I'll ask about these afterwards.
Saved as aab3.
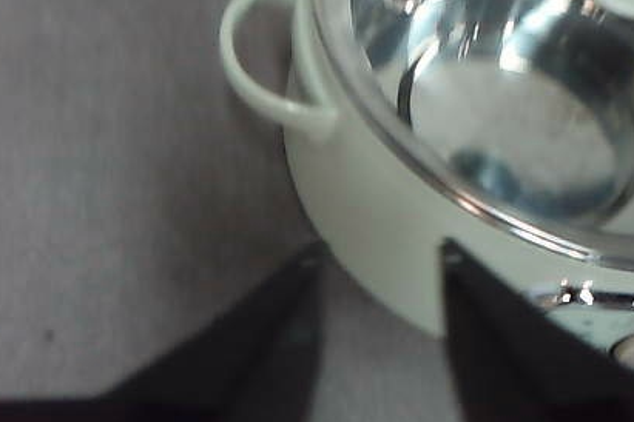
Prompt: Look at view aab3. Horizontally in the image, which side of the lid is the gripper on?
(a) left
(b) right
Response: (a)

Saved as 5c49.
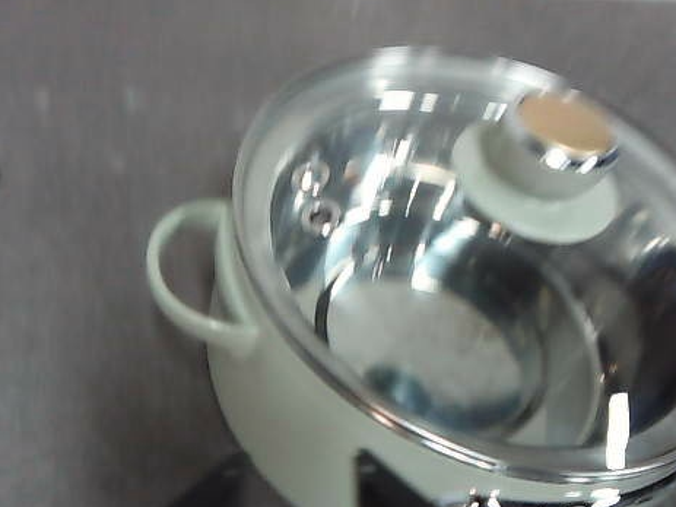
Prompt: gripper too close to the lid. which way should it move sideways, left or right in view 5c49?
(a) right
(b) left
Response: (b)

